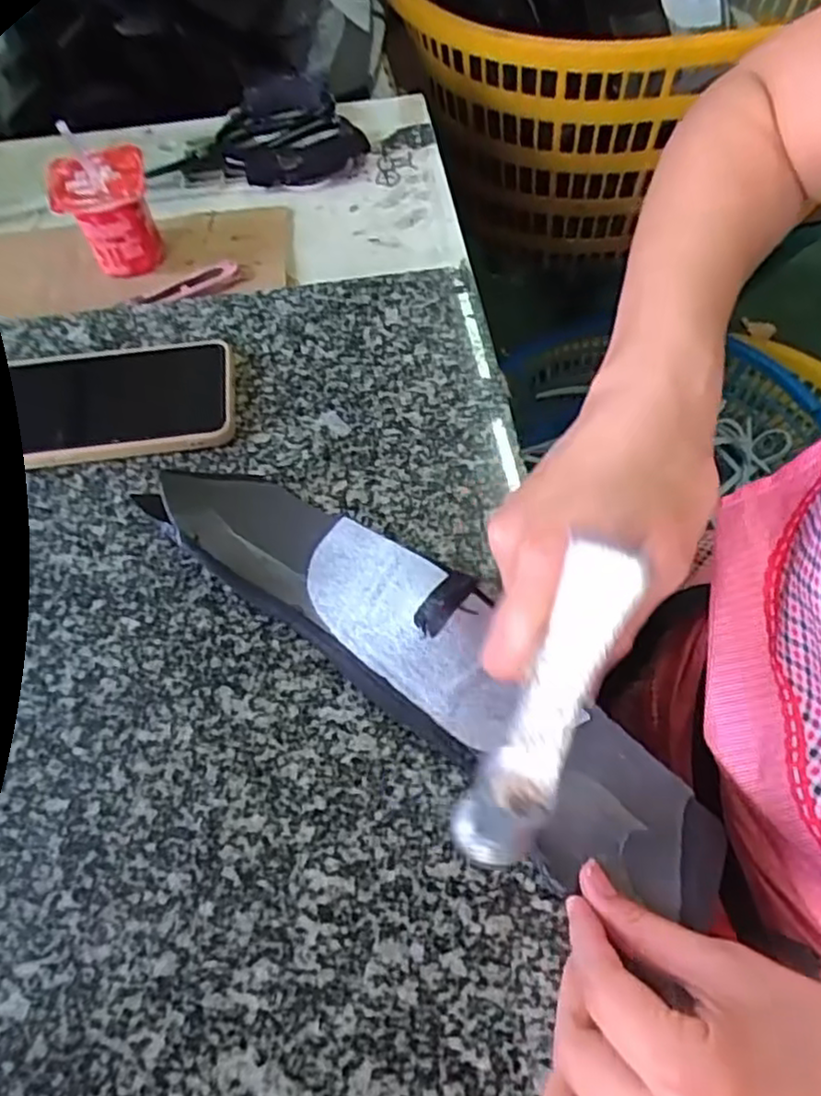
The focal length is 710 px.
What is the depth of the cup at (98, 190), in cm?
49.5
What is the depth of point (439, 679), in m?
0.315
